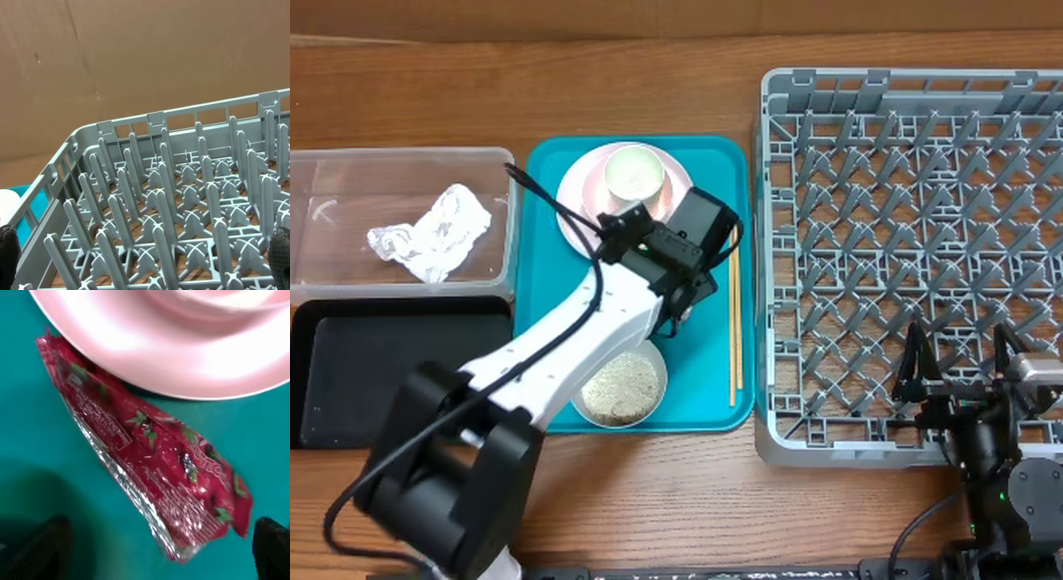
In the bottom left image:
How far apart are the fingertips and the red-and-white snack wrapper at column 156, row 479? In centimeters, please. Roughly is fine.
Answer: Approximately 3 centimeters.
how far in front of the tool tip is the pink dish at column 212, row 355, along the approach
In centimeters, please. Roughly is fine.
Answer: 7 centimeters forward.
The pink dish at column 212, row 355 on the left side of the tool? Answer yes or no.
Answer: no
